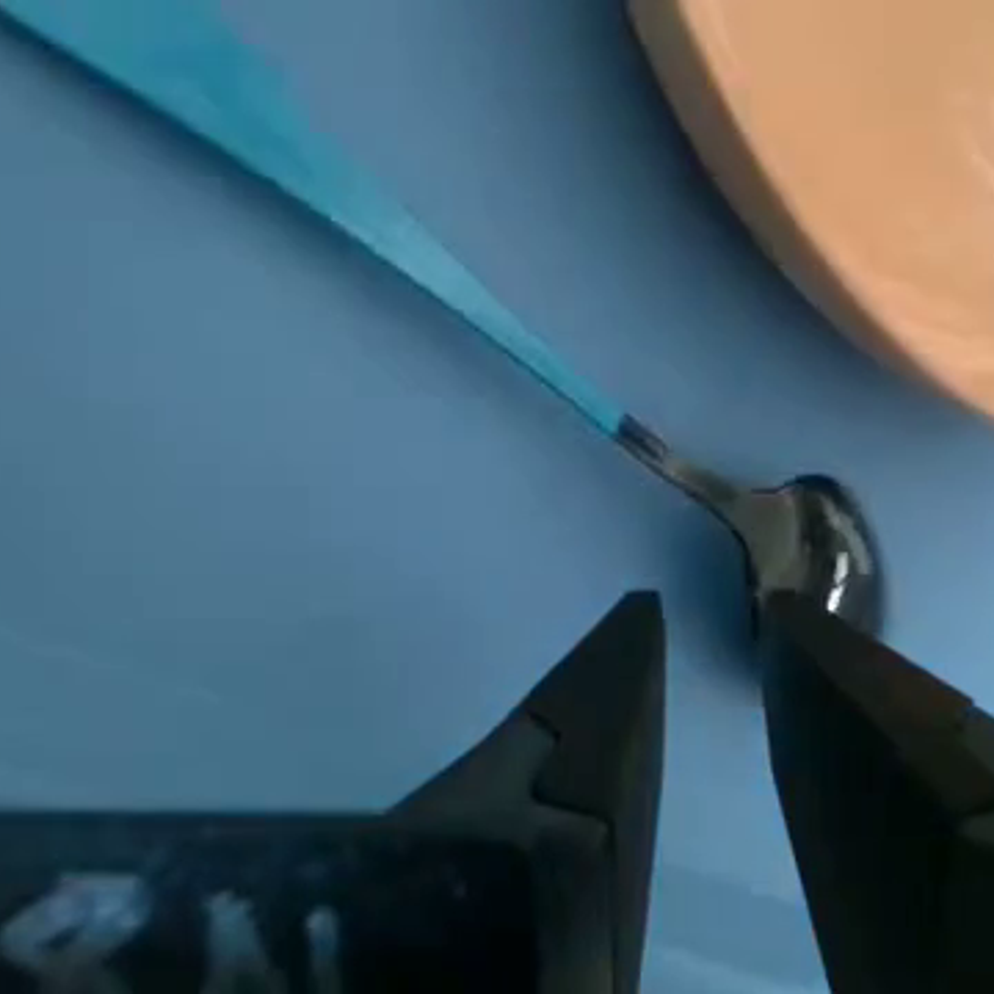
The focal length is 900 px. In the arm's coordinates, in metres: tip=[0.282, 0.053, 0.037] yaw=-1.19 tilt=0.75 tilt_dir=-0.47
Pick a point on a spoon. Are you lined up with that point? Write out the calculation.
Spoon: at (161, 45)
Spot straight below the gripper: (509, 635)
Gap right in the picture ~ -0.057 m
Gap up in the picture ~ 0.080 m
Picture right, in the arm's axes = (cos(yaw), sin(yaw)) = (cos(-1.19), sin(-1.19)) = (0.372, -0.928)
Picture up, in the arm's axes = (-sin(yaw), cos(yaw)) = (0.928, 0.372)
Move = gap right * picture right + gap up * picture up = -0.057 * (0.372, -0.928) + 0.080 * (0.928, 0.372) = (0.053, 0.083) m
New position = tip + move = (0.282, 0.053) + (0.053, 0.083) = (0.335, 0.136) m
Distance to move = sqrt(0.053**2 + 0.083**2) = 0.098 m
Lined up (within 0.02 m)? 0.098 >= 0.02, so no
